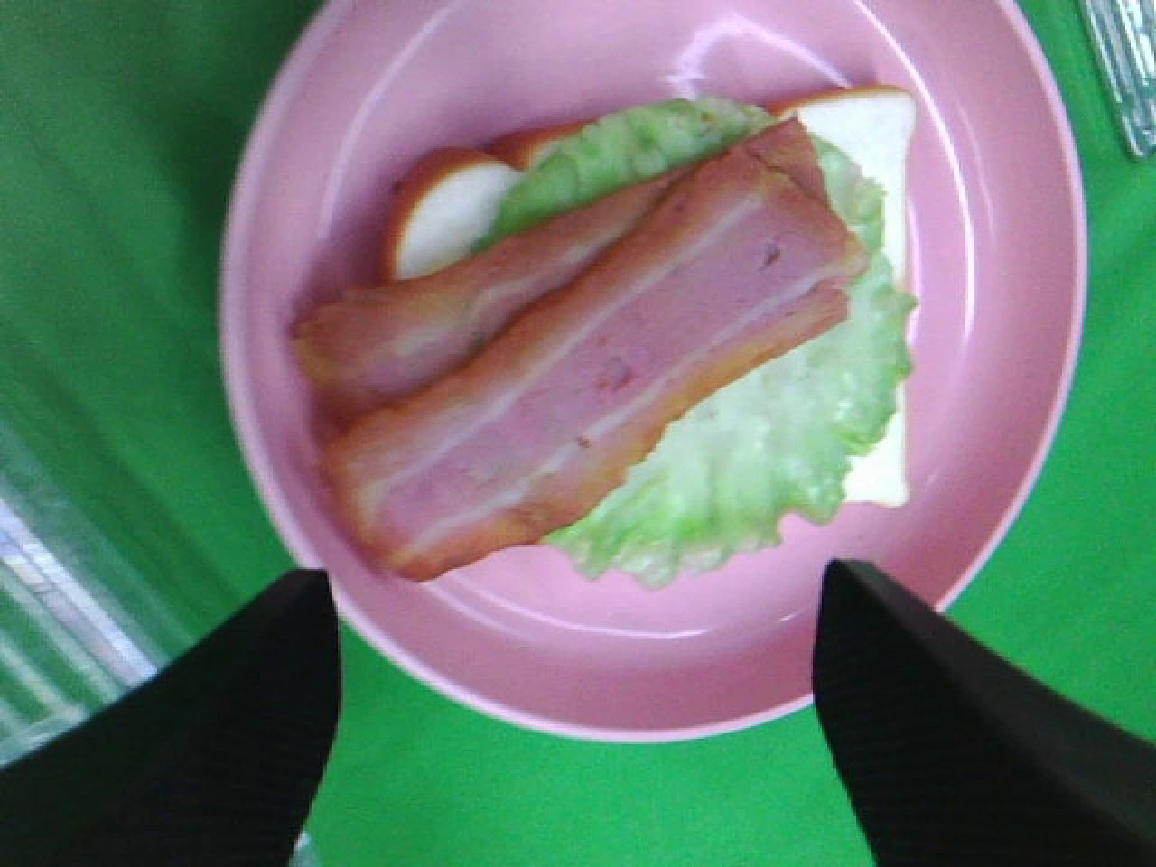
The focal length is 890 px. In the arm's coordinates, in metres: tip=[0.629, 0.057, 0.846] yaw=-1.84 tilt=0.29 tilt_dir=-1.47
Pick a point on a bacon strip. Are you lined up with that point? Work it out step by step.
Bacon strip: at (380, 344)
Spot straight below the gripper: (469, 447)
Error right in the picture ≈ -0.018 m
Error up in the picture ≈ 0.022 m
Picture right, in the arm's axes = (cos(yaw), sin(yaw)) = (cos(-1.84), sin(-1.84)) = (-0.266, -0.964)
Picture up, in the arm's axes = (-sin(yaw), cos(yaw)) = (0.964, -0.266)
Move = error right * picture right + error up * picture up = -0.018 * (-0.266, -0.964) + 0.022 * (0.964, -0.266) = (0.026, 0.011) m
Target = tip + move = (0.629, 0.057) + (0.026, 0.011) = (0.655, 0.068) m
Distance to move = sqrt(0.026^2 + 0.011^2) = 0.028 m
Lined up (within 0.02 m)? 0.028 >= 0.02, so no
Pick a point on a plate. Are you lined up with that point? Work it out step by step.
Plate: at (544, 649)
Spot straight below the gripper: (469, 447)
Error right in the picture ≈ 0.022 m
Error up in the picture ≈ -0.061 m
Picture right, in the arm's axes = (cos(yaw), sin(yaw)) = (cos(-1.84), sin(-1.84)) = (-0.266, -0.964)
Picture up, in the arm's axes = (-sin(yaw), cos(yaw)) = (0.964, -0.266)
Move = error right * picture right + error up * picture up = 0.022 * (-0.266, -0.964) + (-0.061) * (0.964, -0.266) = (-0.065, -0.005) m
Target = tip + move = (0.629, 0.057) + (-0.065, -0.005) = (0.564, 0.052) m
Distance to move = sqrt((-0.065)^2 + (-0.005)^2) = 0.065 m
Lined up (within 0.02 m)? 0.065 >= 0.02, so no
